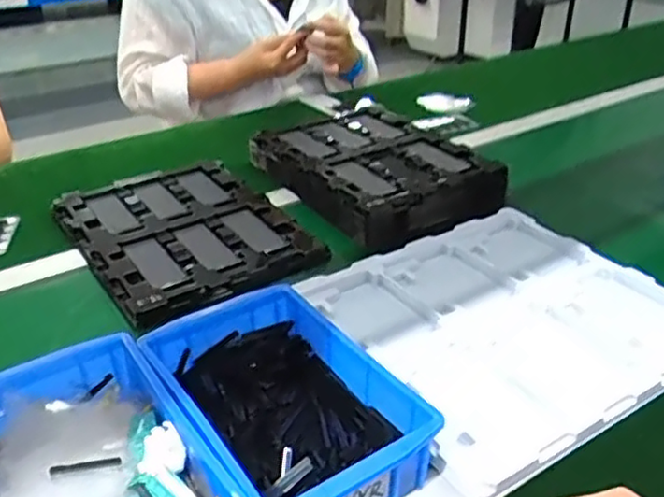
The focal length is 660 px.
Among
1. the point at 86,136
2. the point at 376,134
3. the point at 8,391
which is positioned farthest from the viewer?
the point at 86,136

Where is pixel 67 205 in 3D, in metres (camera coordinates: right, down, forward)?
(-0.316, -0.051, 0.788)

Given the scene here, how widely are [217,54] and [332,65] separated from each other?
0.226m

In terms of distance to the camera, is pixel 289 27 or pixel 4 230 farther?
pixel 289 27

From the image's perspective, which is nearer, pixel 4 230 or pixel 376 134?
pixel 4 230

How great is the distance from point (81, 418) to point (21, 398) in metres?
0.044

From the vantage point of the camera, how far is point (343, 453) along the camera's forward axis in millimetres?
456

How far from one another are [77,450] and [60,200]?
0.438 meters

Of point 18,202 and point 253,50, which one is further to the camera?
point 253,50

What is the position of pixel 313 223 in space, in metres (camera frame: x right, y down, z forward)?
(-0.022, -0.029, 0.783)

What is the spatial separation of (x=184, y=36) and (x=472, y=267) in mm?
807

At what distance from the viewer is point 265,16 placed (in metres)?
1.292

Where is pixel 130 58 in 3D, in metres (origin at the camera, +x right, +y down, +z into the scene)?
(-0.381, -0.360, 1.247)

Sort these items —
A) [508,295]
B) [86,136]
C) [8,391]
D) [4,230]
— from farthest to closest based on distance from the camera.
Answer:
[86,136], [4,230], [508,295], [8,391]

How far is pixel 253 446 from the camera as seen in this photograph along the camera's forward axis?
0.456 meters

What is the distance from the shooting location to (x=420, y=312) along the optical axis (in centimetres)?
62.4

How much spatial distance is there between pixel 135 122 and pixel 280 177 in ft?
3.068

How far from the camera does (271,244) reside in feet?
2.375

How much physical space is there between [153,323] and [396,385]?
0.267m

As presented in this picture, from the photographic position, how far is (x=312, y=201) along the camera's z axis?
821 mm

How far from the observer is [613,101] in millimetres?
1134

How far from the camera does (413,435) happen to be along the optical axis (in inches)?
15.99

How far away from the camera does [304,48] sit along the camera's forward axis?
1.233 m
